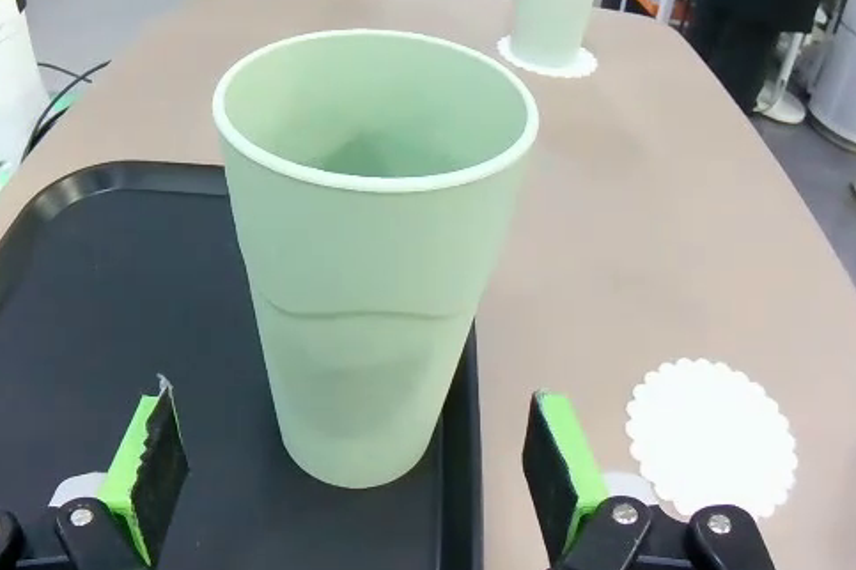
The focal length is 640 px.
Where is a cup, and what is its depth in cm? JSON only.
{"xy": [376, 268], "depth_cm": 15.1}
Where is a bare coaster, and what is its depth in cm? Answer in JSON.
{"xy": [711, 436], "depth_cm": 26.1}
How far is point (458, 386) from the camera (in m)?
0.276
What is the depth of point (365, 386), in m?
0.191
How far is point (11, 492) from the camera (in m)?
0.228
